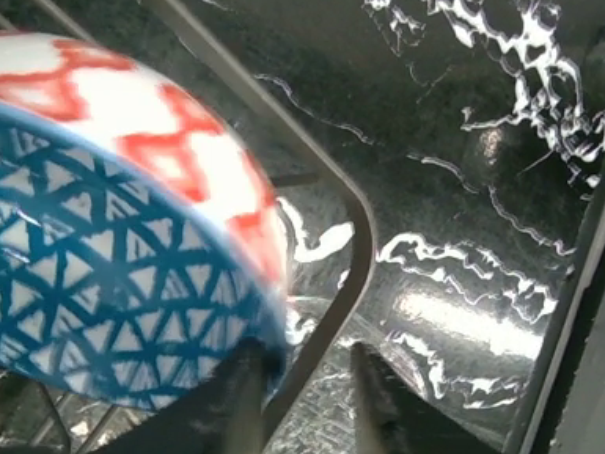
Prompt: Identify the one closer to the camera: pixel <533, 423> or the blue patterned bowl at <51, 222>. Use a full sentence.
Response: Of pixel <533, 423> and the blue patterned bowl at <51, 222>, nearest the camera position is the blue patterned bowl at <51, 222>.

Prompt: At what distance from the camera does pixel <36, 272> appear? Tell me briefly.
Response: Along the camera's viewing axis, pixel <36, 272> is 0.171m out.

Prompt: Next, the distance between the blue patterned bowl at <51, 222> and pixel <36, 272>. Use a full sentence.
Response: distance from the blue patterned bowl at <51, 222> to pixel <36, 272> is roughly 0.016m

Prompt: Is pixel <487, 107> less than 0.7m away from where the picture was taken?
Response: Yes.

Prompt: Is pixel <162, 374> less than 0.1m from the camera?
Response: No.

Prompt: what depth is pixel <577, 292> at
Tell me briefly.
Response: The distance from the camera to pixel <577, 292> is 0.413m.

